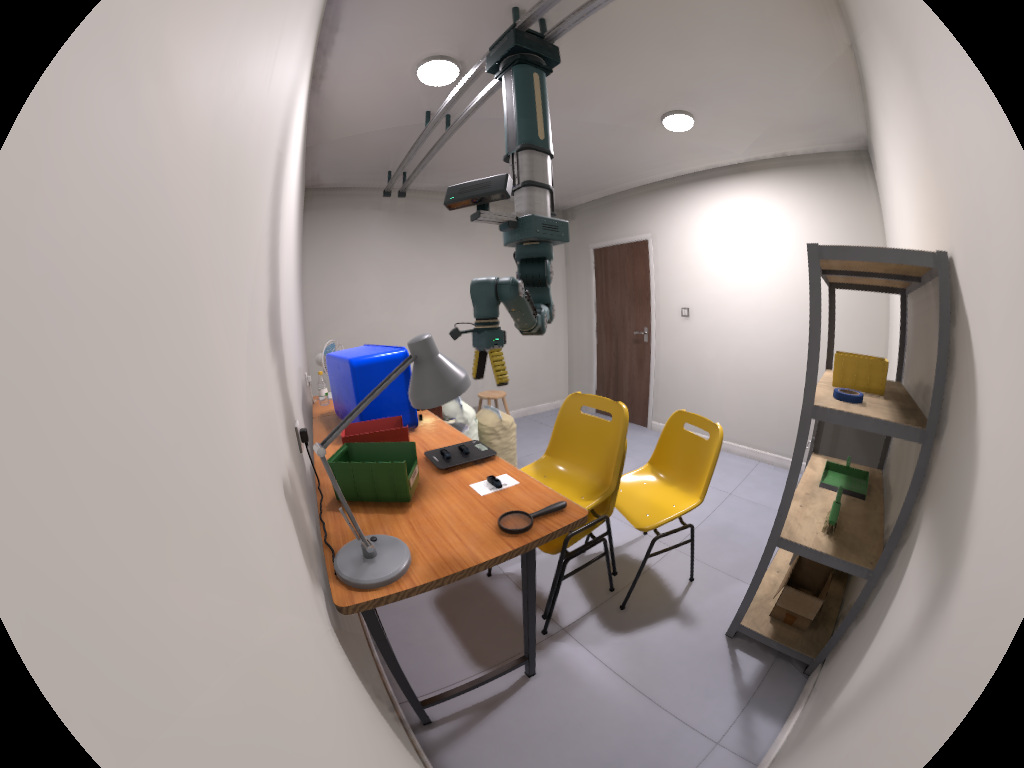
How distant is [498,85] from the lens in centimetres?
121.4

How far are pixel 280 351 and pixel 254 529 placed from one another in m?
0.648

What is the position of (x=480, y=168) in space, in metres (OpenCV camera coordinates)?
(-0.282, -1.933, 2.612)

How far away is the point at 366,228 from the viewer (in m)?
2.788

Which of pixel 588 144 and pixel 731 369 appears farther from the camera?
pixel 731 369

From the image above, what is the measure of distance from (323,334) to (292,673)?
3.080 metres

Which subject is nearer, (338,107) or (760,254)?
(338,107)

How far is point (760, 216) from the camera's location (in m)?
2.019

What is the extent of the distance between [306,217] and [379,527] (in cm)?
298.2

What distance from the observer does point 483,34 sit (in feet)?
3.124

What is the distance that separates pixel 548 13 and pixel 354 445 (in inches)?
74.24

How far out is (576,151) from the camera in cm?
228.4

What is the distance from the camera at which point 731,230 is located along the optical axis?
2.281 metres

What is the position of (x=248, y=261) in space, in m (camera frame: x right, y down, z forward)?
(-0.391, -0.182, 0.374)

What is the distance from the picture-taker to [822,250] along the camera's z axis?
0.594 m

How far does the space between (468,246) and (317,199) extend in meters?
1.652

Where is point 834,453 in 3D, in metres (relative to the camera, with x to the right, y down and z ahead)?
(1.767, 0.381, 1.231)

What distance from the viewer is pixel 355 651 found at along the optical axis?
1.889ft

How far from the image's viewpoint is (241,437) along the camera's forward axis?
0.283 metres

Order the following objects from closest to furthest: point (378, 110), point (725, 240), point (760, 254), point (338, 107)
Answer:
point (338, 107) → point (378, 110) → point (760, 254) → point (725, 240)

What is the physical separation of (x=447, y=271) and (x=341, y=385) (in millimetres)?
2222

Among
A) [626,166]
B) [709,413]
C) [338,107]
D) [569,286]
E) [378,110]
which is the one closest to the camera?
[338,107]

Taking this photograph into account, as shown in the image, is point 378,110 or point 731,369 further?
point 731,369
